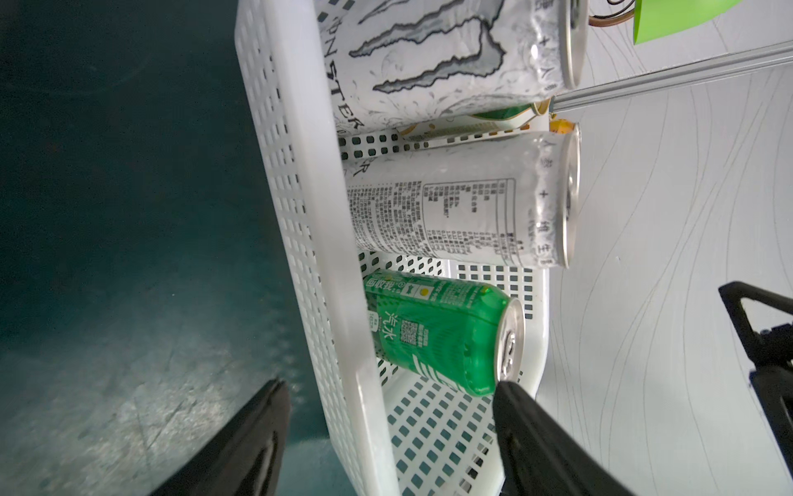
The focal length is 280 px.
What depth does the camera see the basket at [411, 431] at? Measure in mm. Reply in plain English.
I'd say 228 mm.
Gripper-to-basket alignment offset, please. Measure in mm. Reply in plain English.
Roughly 15 mm right and 146 mm down.
